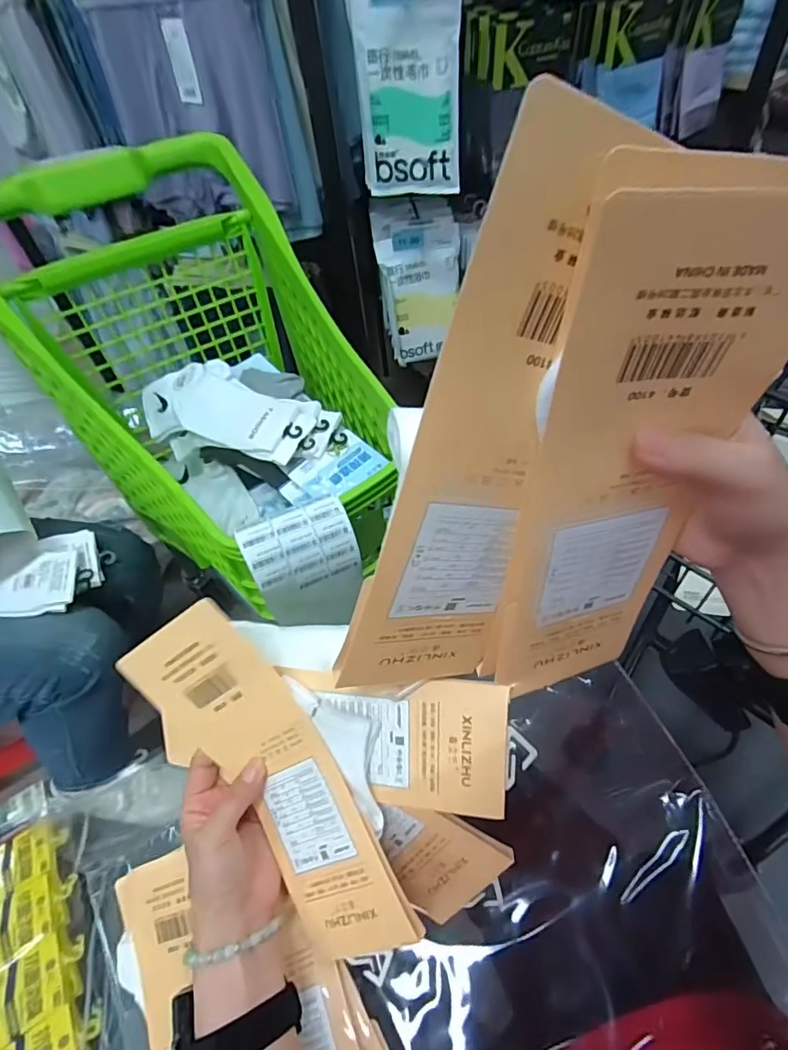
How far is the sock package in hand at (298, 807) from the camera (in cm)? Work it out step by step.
Opposite edges: (159, 630), (399, 948)
Actual span ~ 26.7 cm
Span in pixels = sqrt((399 - 159)**2 + (948 - 630)**2) = 398 px
Focal length ~ 510 px
Depth = focal length * actual span / span in pixels = 510 * 26.7 / 398 = 34.2 cm
